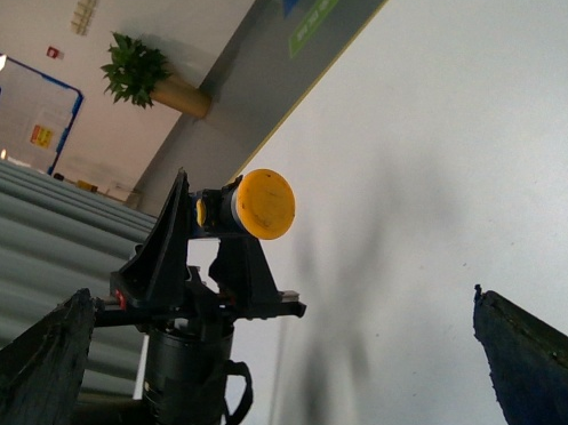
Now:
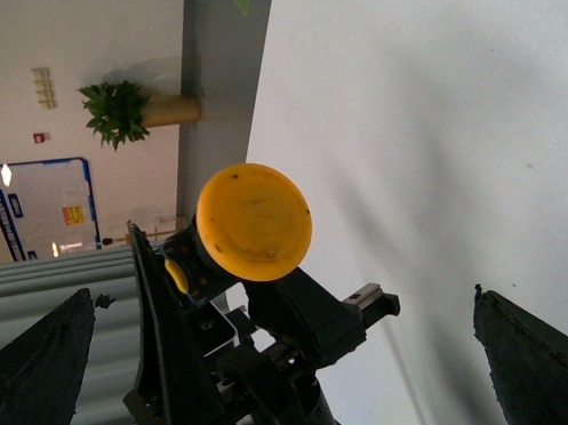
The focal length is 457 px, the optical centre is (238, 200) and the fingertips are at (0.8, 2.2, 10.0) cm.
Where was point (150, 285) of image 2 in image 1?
[178, 209]
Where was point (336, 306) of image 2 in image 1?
[272, 286]
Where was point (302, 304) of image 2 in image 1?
[254, 272]
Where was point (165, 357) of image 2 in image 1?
[166, 253]
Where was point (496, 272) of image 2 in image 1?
[372, 324]
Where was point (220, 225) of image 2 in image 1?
[249, 194]
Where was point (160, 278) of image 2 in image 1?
[185, 209]
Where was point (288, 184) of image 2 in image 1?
[291, 196]
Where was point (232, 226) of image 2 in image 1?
[255, 198]
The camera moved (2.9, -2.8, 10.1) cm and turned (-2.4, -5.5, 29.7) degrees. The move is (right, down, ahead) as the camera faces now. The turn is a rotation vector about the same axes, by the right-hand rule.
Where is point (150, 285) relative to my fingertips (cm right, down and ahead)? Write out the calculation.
Same point in image 1: (178, 209)
Lens distortion: small
With the camera's turn undone = (178, 209) rotated by (2.4, 5.5, -29.7) degrees = (228, 208)
Shift in x = 228 - 150 = 78 px
Pixels from centre = 228 - 238 = -10 px
Depth = (focal length · move right - pixels from centre · move ahead) / shift = (457 · 2.9 - (-10) · 10.1) / 78 = (1325.3 - (-101)) / 78 = 1426.3 / 78 = 18.3 cm
Right of the camera = (x - centre x) · depth / focal length = (150 - 238) · 18.3 / 457 = -3.5 cm
Down from the camera = (y - centre y) · depth / focal length = (285 - 200) · 18.3 / 457 = 3.4 cm
From the fingertips = (right, down, depth) - fingertips = (-3.5, 3.4, 18.3) - (0.8, 2.2, 10.0) = (-4.3, 1.2, 8.3) cm
Would closing now pinch that exact spot? no
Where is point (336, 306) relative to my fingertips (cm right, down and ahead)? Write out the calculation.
Same point in image 1: (272, 286)
Lens distortion: small
With the camera's turn undone = (272, 286) rotated by (2.4, 5.5, -29.7) degrees = (348, 229)
Shift in y = 229 - 306 = -77 px
Pixels from centre = 229 - 200 = 29 px
Depth = (focal length · move down - pixels from centre · move ahead) / shift = (457 · (-2.8) - 29 · 10.1) / (-77) = (-1279.6 - 292.9) / (-77) = -1572.5 / (-77) = 20.4 cm
Right of the camera = (x - centre x) · depth / focal length = (336 - 238) · 20.4 / 457 = 4.4 cm
Down from the camera = (y - centre y) · depth / focal length = (306 - 200) · 20.4 / 457 = 4.7 cm
From the fingertips = (right, down, depth) - fingertips = (4.4, 4.7, 20.4) - (0.8, 2.2, 10.0) = (3.6, 2.5, 10.4) cm
Would closing now pinch that exact spot? no
